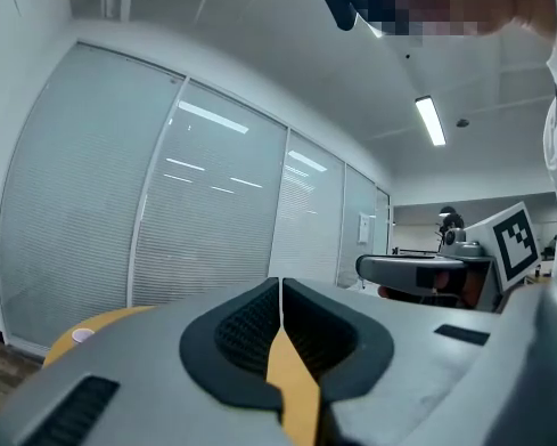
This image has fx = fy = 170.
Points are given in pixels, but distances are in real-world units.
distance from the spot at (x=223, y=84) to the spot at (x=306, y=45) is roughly 4.5 ft
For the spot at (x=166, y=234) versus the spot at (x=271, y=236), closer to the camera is the spot at (x=166, y=234).
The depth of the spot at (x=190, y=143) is 3.7 ft.
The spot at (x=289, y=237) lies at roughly 5.7 ft from the camera.
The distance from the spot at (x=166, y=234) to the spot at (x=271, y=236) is 2.9 ft.
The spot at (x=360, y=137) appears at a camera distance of 8.7 ft.
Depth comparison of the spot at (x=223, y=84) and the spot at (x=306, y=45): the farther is the spot at (x=306, y=45).
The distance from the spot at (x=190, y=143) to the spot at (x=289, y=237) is 4.1 ft.
